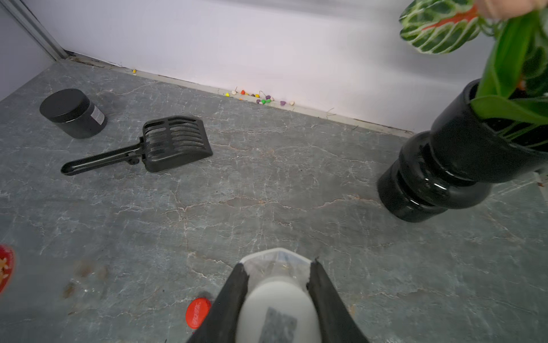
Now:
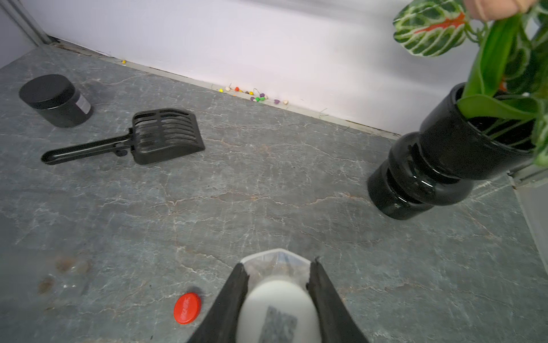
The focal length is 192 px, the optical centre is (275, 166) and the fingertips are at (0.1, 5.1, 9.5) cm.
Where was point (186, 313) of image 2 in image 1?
[197, 317]
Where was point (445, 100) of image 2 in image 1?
[458, 99]
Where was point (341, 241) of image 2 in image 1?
[350, 245]
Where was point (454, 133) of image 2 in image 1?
[467, 135]
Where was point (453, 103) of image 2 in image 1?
[466, 103]
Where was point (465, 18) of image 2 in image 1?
[478, 11]
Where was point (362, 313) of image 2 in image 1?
[374, 320]
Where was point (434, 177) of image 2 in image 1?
[447, 179]
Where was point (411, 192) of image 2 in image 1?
[422, 195]
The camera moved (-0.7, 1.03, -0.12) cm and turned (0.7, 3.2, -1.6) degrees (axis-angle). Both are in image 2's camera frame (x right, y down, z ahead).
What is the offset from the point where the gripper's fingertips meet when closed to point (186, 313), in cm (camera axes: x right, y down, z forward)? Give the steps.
Match in image 1: (197, 317)
Lens distortion: small
With the camera's turn undone = (197, 317) rotated by (-0.7, -3.2, 1.6) degrees = (179, 322)
Disparity in y = 322 - 313 = 9 px, too small to triangulate
Depth: about 22.9 cm
Right of the camera: about -10.7 cm
Down from the camera: about 16.3 cm
From the fingertips = (right, down, depth) - fingertips = (-10.7, 16.3, 22.9) - (0.1, 5.1, 9.5) = (-10.8, 11.2, 13.4) cm
Would closing now pinch that exact spot? no
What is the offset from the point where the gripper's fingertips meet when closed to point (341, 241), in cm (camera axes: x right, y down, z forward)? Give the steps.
Match in image 1: (350, 245)
Lens distortion: small
With the camera's turn undone = (350, 245) rotated by (-0.7, -3.2, 1.6) degrees = (336, 248)
Disparity in y = 248 - 241 = 7 px, too small to triangulate
Depth: about 29.2 cm
Right of the camera: about 10.0 cm
Down from the camera: about 10.6 cm
From the fingertips = (right, down, depth) - fingertips = (10.0, 10.6, 29.2) - (0.1, 5.1, 9.5) = (9.9, 5.5, 19.7) cm
Would closing now pinch that exact spot? no
